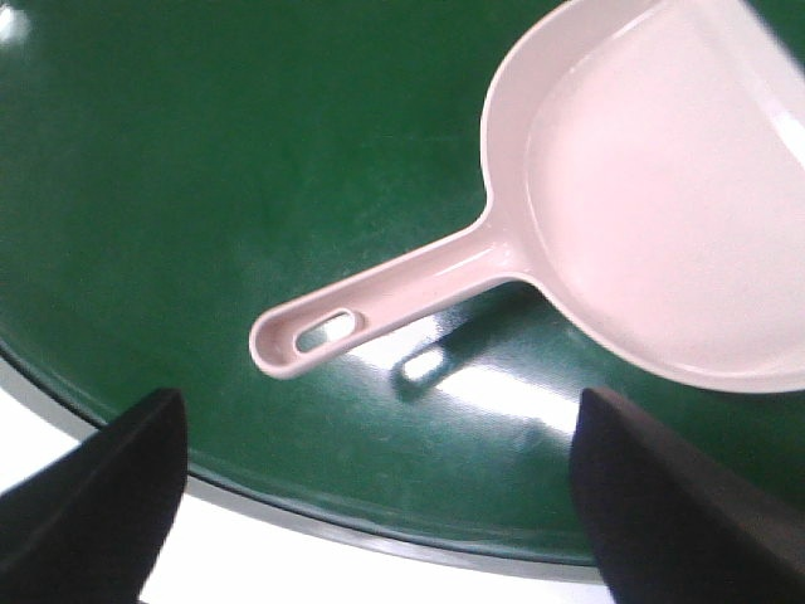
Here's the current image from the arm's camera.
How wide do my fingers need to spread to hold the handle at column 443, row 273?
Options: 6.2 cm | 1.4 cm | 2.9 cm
2.9 cm
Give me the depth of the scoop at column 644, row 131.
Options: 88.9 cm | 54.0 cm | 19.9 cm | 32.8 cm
32.8 cm
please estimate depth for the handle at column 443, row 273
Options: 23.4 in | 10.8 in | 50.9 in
10.8 in
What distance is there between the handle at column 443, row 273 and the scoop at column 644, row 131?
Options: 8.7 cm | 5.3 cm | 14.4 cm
14.4 cm
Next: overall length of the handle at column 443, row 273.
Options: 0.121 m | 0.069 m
0.121 m
